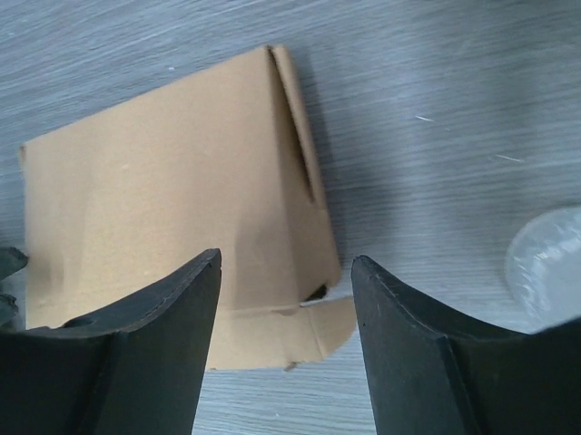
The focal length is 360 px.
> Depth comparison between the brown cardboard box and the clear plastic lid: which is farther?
The brown cardboard box
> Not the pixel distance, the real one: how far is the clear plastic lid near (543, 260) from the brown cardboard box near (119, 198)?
Roughly 22.6 centimeters
